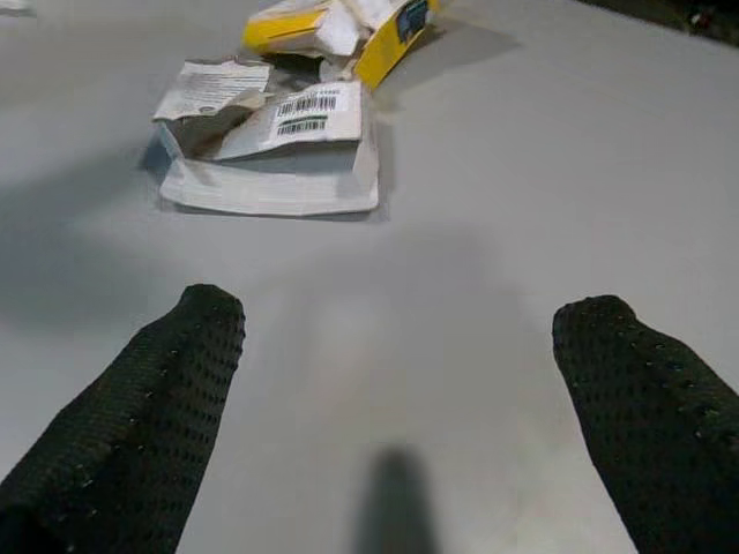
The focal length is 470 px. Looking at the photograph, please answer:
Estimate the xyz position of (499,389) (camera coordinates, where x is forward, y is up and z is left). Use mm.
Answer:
(163, -42, -45)

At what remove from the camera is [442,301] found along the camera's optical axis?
0.190m

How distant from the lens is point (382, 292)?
19.1 cm

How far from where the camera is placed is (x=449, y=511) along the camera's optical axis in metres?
0.134

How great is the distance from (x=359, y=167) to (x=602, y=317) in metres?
0.170

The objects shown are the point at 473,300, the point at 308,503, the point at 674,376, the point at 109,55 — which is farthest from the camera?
the point at 109,55

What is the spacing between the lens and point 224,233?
0.685ft

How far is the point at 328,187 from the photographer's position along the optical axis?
23.5 centimetres

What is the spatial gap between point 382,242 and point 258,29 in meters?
0.198

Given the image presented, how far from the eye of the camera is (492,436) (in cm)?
15.0

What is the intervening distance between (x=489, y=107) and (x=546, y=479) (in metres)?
0.247

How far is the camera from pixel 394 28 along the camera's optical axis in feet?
1.039

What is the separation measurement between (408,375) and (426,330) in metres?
0.022

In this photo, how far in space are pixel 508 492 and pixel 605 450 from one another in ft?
0.220

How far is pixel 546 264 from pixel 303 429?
13.0cm

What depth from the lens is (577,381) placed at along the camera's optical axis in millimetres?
92

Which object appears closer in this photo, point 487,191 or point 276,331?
point 276,331

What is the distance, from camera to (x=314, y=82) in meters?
0.316

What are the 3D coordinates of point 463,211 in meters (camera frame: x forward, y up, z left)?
(0.233, 0.029, -0.047)

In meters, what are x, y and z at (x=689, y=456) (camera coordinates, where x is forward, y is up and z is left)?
(0.062, -0.025, -0.043)

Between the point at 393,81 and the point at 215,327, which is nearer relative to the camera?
the point at 215,327

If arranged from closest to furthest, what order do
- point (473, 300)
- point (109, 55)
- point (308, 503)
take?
point (308, 503), point (473, 300), point (109, 55)

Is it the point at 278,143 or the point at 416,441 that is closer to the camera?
the point at 416,441
